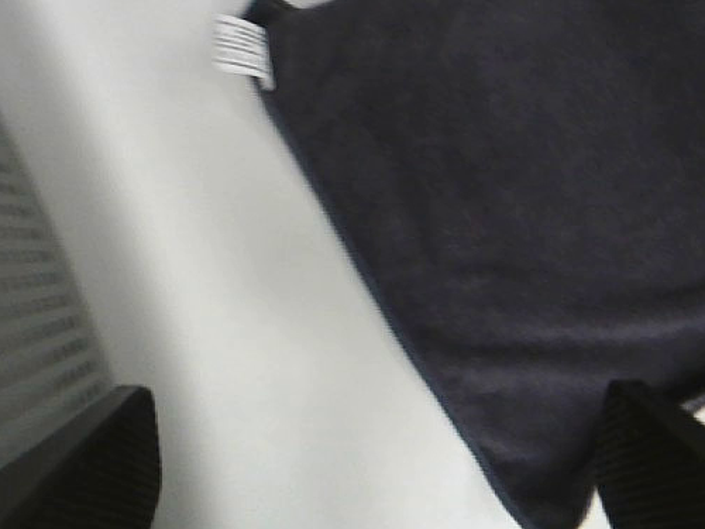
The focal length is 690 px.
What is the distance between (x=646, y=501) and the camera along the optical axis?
0.103m

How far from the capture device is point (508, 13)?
1.138ft

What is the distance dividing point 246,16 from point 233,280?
129 millimetres

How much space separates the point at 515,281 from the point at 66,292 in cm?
21.7

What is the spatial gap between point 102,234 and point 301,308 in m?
0.104

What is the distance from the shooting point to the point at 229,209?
0.350m

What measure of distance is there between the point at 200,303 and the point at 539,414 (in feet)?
0.595

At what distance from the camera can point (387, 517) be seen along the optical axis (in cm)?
36.0

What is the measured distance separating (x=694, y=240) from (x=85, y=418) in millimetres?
334

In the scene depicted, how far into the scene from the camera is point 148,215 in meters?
0.349

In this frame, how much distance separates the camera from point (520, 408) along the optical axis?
0.357m

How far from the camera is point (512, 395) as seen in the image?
357 millimetres

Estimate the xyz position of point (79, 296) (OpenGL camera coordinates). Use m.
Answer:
(-0.132, -0.016, -0.345)

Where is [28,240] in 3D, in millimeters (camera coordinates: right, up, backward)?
(-139, 10, -307)

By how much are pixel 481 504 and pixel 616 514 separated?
262 mm

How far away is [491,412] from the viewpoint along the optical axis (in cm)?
35.7

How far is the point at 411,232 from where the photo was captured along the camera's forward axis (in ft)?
1.153

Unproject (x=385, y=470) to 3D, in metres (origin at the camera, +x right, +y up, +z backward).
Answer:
(0.017, -0.105, -0.359)
